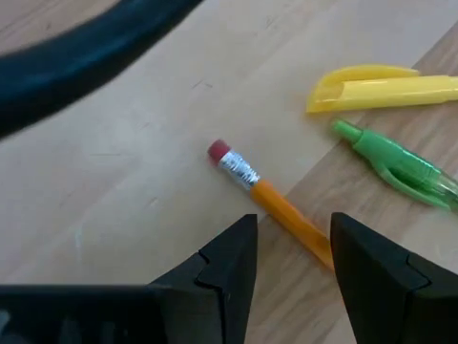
Input: To avoid crossing, the arm entering from the image's left edge should take which object, the orange pencil @ (270, 200) or the yellow pen @ (438, 90)?
(a) the yellow pen (b) the orange pencil
Output: b
Input: Was the camera aimed too far left to have the yellow pen @ (438, 90) centred?
(a) no (b) yes
Output: b
Input: Suppose someone mistakenly exchanged the positions of the green pen @ (438, 186) and the orange pencil @ (270, 200). Would the green pen @ (438, 186) end up on the left or right of the orange pencil @ (270, 200) from this camera's view?
(a) left (b) right
Output: a
Input: If the next step is backing off from the green pen @ (438, 186), which way, right or left in the camera image, should the gripper head?
(a) left (b) right
Output: a
Input: If you spun the picture half a turn, which of the yellow pen @ (438, 90) or the orange pencil @ (270, 200) would sit lower in the frame?
(a) the yellow pen (b) the orange pencil
Output: a
